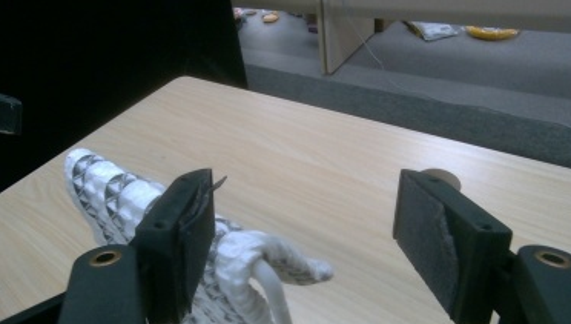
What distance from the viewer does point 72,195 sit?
7.76 inches

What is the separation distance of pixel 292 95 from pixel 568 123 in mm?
1231

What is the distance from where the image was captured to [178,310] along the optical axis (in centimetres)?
7.1

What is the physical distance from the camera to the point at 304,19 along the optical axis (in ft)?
7.991

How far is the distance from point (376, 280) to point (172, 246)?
28.7 centimetres

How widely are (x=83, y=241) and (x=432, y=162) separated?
44.1 cm

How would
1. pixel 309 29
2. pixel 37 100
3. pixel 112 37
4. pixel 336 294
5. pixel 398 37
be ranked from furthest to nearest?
1. pixel 309 29
2. pixel 398 37
3. pixel 112 37
4. pixel 37 100
5. pixel 336 294

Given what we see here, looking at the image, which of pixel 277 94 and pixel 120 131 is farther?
pixel 277 94

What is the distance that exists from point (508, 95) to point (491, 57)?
363 millimetres

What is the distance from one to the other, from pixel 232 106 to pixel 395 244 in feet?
1.184

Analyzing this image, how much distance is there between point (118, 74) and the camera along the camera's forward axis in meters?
1.246

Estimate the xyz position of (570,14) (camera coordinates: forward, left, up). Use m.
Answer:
(1.187, -0.978, 0.506)

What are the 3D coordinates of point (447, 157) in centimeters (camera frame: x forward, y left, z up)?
(42.0, -20.1, 0.6)

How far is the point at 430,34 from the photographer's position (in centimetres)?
198.1

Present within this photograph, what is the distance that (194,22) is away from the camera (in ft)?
4.719

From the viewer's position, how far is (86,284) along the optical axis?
55 mm

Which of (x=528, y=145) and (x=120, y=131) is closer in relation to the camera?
(x=120, y=131)

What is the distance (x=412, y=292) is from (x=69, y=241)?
396mm

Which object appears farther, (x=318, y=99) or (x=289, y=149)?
(x=318, y=99)

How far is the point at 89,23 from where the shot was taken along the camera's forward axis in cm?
110.3

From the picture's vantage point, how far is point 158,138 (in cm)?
53.9

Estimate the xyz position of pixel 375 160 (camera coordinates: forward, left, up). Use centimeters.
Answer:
(43.5, -11.5, 0.2)

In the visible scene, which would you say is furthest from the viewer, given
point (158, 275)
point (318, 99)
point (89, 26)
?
point (318, 99)
